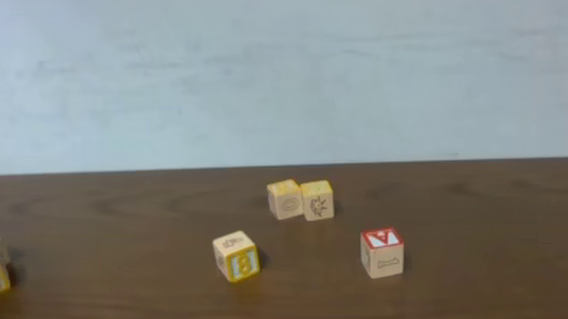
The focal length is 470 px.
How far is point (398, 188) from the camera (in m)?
0.536
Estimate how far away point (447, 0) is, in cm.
50.2
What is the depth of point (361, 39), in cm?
53.1
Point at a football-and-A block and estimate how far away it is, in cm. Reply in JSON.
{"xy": [314, 191], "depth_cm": 47.9}
